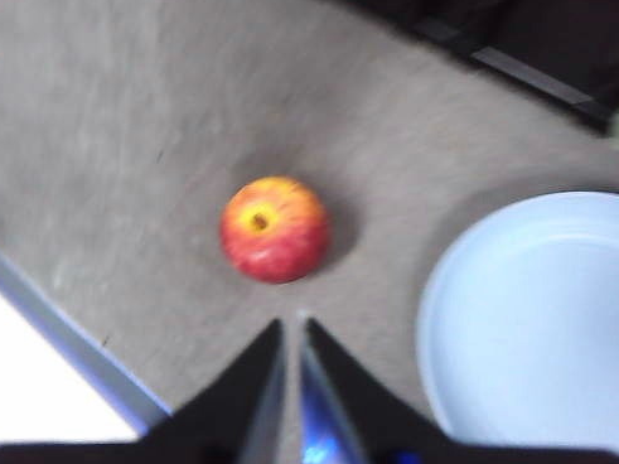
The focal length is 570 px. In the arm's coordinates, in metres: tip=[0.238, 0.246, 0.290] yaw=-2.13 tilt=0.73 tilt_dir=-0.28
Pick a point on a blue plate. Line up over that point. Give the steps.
Blue plate: at (564, 325)
Where the gripper would land: (384, 389)
Error right in the image ≈ 0.116 m
Error up in the image ≈ 0.039 m
Image right, in the arm's axes = (cos(yaw), sin(yaw)) = (cos(-2.13), sin(-2.13)) = (-0.531, -0.848)
Image up, in the arm's axes = (-sin(yaw), cos(yaw)) = (0.848, -0.531)
Move = error right × image right + error up × image up = 0.116 × (-0.531, -0.848) + 0.039 × (0.848, -0.531) = (-0.029, -0.119) m
Target = tip + move = (0.238, 0.246) + (-0.029, -0.119) = (0.209, 0.127) m
Distance to move = √((-0.029)² + (-0.119)²) = 0.122 m
Lined up already (within 0.02 m)? 0.122 ≥ 0.02, so no
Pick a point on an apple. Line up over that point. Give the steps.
Apple: at (275, 228)
Where the gripper would land: (384, 389)
Error right in the image ≈ -0.062 m
Error up in the image ≈ 0.097 m
Image right, in the arm's axes = (cos(yaw), sin(yaw)) = (cos(-2.13), sin(-2.13)) = (-0.531, -0.848)
Image up, in the arm's axes = (-sin(yaw), cos(yaw)) = (0.848, -0.531)
Move = error right × image right + error up × image up = -0.062 × (-0.531, -0.848) + 0.097 × (0.848, -0.531) = (0.115, 0.001) m
Target = tip + move = (0.238, 0.246) + (0.115, 0.001) = (0.353, 0.247) m
Distance to move = √(0.115² + 0.001²) = 0.115 m
Lined up already (within 0.02 m)? 0.115 ≥ 0.02, so no
